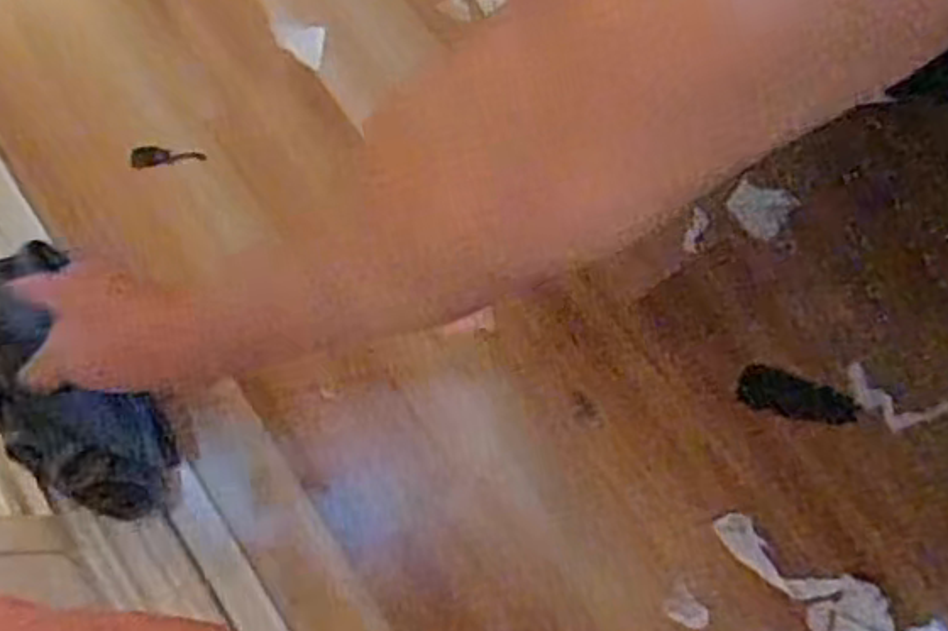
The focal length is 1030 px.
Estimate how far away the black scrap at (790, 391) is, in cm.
59.3
